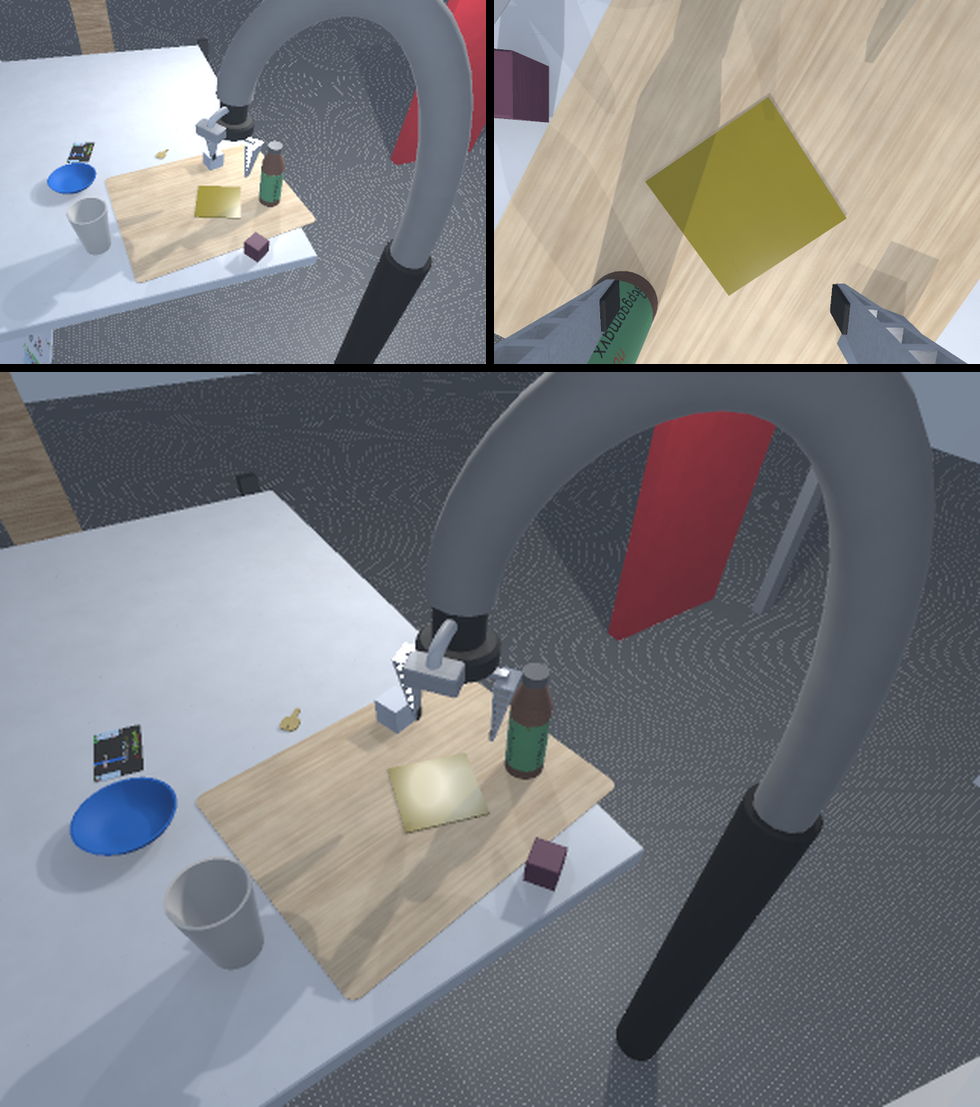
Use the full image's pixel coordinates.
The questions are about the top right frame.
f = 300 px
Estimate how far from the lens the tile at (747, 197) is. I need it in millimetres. Roughly 206 millimetres from the viewpoint.
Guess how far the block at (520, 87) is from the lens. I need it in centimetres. Close to 16.7 centimetres.
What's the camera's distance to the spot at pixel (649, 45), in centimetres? The camera is 19.3 centimetres from the spot at pixel (649, 45).
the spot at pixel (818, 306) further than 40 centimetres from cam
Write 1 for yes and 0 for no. 0
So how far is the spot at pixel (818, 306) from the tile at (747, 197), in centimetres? Best guess: 9.9 centimetres.
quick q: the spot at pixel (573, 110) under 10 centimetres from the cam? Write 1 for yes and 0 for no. 0
